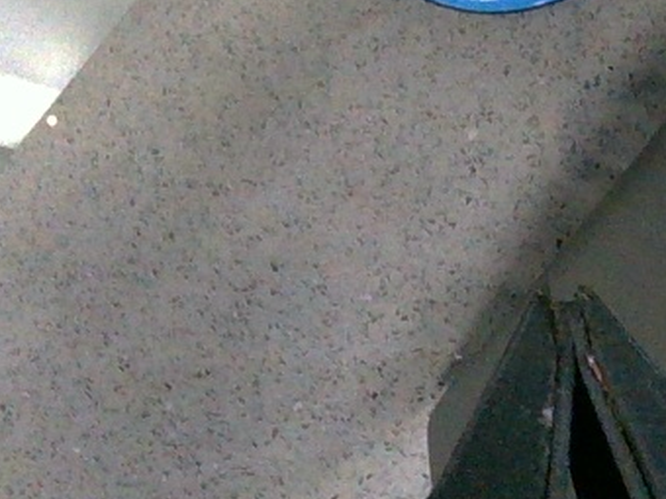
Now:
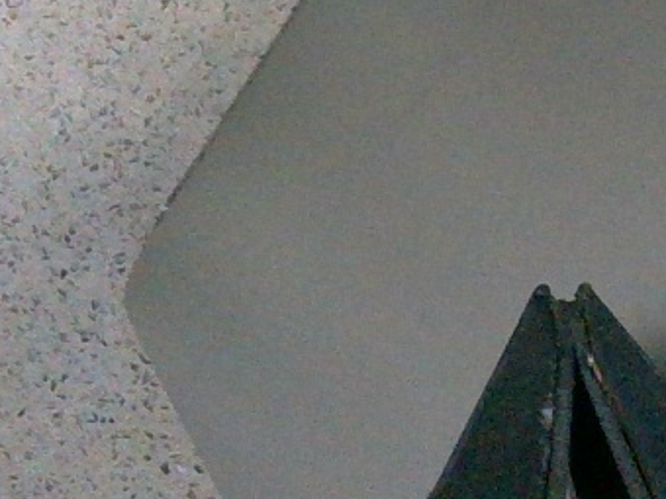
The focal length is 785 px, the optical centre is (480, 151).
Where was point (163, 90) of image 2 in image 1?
[462, 266]
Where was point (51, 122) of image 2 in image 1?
[374, 278]
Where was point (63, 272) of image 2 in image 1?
[375, 395]
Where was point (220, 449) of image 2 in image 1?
out of view
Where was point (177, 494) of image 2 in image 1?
out of view
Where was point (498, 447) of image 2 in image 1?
on the gripper
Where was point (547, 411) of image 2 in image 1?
on the gripper
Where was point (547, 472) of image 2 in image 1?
on the gripper
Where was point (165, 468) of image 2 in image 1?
out of view
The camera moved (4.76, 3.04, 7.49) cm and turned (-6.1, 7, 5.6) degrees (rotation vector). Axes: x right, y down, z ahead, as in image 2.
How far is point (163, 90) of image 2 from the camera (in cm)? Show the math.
Same point in image 1: (462, 266)
Lens distortion: small
With the camera's turn undone = (462, 266) rotated by (6.1, -7, -5.6) degrees = (373, 188)
Disparity in x = 373 - 163 = 210 px
Pixels from centre = 373 - 480 = -107 px
Depth = (focal length · move right - pixels from centre · move ahead) / disparity = (785 · 4.76 - (-107) · 7.49) / 210 = (3736.6 - (-801.43)) / 210 = 4538.03 / 210 = 21.6 cm
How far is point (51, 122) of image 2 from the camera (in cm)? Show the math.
Same point in image 1: (374, 278)
Lens distortion: small
With the camera's turn undone = (374, 278) rotated by (6.1, -7, -5.6) degrees = (285, 210)
Disparity in x = 285 - 51 = 234 px
Pixels from centre = 285 - 480 = -195 px
Depth = (focal length · move right - pixels from centre · move ahead) / disparity = (785 · 4.76 - (-195) · 7.49) / 234 = (3736.6 - (-1460.55)) / 234 = 5197.15 / 234 = 22.2 cm
